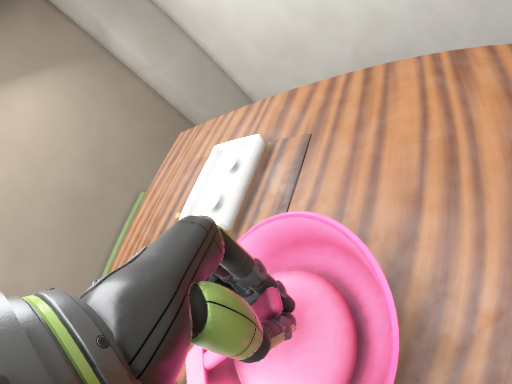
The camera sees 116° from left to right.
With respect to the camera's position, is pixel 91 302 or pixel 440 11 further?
pixel 440 11

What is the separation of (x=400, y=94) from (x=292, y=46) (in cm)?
128.3

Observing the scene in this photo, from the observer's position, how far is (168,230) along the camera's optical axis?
0.393 feet

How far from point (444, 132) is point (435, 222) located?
132 mm

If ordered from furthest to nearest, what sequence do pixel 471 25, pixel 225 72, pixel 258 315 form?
pixel 225 72
pixel 471 25
pixel 258 315

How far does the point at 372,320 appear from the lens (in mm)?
180

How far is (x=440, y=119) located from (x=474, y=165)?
9.2 cm

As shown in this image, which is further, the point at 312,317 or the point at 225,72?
the point at 225,72

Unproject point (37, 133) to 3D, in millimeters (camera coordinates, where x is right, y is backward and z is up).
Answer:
(-1231, -1015, 330)

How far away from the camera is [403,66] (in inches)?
14.67

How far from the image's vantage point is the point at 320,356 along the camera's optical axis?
0.555 feet

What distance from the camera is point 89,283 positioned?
1216mm

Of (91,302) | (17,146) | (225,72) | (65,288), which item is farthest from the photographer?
(225,72)

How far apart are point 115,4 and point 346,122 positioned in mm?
1659

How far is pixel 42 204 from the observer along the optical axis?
1.045 meters

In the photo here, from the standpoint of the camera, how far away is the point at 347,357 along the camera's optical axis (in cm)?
16.2

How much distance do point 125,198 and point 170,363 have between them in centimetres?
157.5

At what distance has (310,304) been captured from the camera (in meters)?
0.201

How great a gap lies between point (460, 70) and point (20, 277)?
6.176 feet

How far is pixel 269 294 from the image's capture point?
0.150 metres

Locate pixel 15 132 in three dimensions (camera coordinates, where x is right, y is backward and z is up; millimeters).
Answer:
(-1331, -912, 329)

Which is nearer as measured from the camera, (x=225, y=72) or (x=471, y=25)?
(x=471, y=25)

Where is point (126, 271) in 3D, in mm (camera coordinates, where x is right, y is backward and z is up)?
(-47, -80, -29)
